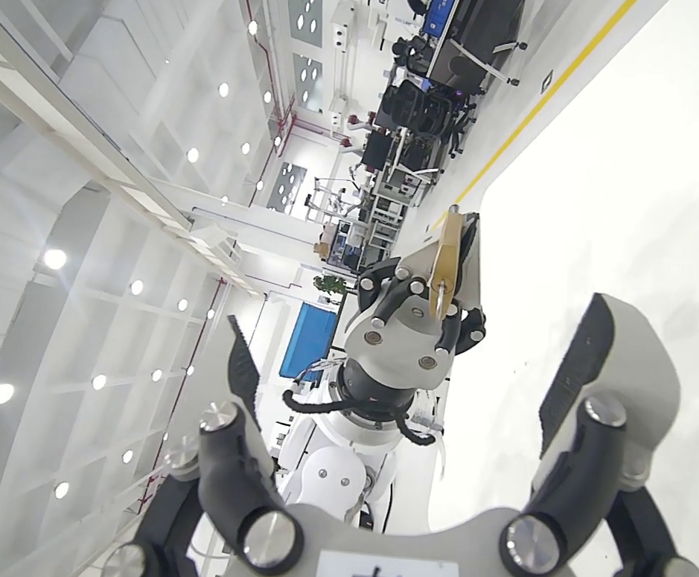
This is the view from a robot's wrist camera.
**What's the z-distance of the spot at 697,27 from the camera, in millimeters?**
244 millimeters.

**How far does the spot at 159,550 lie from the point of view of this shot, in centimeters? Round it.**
7 centimeters.

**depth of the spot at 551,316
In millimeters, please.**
357 millimeters.

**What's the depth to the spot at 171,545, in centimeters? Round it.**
7 centimeters.

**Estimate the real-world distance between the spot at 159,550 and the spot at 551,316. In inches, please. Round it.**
15 inches.

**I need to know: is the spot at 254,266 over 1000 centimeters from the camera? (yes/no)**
No.

